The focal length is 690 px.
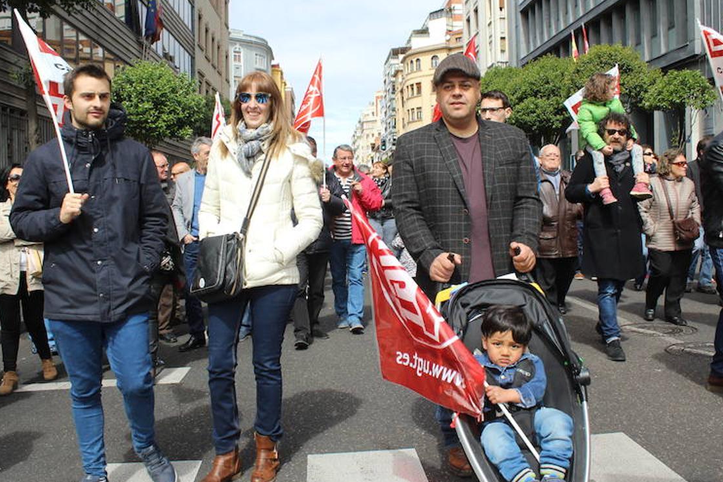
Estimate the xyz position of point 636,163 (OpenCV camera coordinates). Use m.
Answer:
(2.38, -0.67, 5.98)

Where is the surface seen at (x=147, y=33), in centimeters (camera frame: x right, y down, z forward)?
(-933, -906, 2999)

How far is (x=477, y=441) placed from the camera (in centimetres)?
279

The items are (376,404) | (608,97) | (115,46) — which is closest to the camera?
(376,404)

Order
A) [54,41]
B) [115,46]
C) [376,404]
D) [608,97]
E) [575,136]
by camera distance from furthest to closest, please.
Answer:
[575,136], [115,46], [54,41], [608,97], [376,404]

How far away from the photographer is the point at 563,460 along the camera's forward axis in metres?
2.67

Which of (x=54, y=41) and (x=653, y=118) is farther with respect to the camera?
(x=653, y=118)

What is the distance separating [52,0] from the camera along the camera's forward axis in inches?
612

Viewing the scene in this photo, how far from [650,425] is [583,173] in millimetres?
2555

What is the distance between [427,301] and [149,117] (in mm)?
21397

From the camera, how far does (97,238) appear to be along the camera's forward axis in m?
3.38

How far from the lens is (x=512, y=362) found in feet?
9.68

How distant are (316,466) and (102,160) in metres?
1.97

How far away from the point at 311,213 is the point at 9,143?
59.9 feet

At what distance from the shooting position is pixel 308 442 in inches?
164

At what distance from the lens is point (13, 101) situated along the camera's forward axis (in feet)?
63.2

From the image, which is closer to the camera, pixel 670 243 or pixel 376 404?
pixel 376 404

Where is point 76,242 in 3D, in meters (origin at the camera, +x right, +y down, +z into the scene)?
(-1.39, 0.01, 3.38)

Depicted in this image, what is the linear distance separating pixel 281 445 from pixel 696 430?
2474mm

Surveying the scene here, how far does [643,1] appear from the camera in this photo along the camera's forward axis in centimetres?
3124

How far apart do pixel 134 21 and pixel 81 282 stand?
28992 mm

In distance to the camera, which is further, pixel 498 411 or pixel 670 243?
pixel 670 243

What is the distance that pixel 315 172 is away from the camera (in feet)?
12.4
